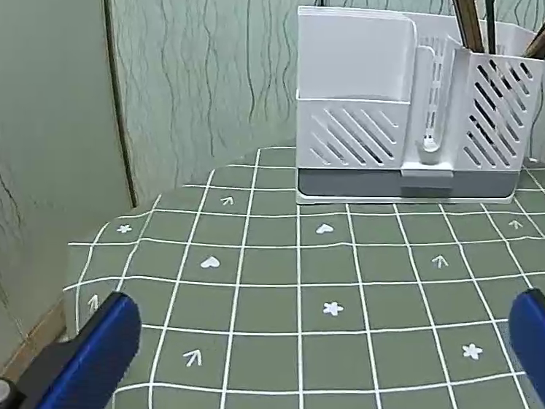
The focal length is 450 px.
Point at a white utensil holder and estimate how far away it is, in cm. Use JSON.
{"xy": [446, 120], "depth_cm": 42.1}
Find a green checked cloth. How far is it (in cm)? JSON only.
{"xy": [304, 331], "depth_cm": 30.5}
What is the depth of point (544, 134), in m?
0.752
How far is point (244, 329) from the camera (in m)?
0.303
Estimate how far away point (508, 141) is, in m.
0.426
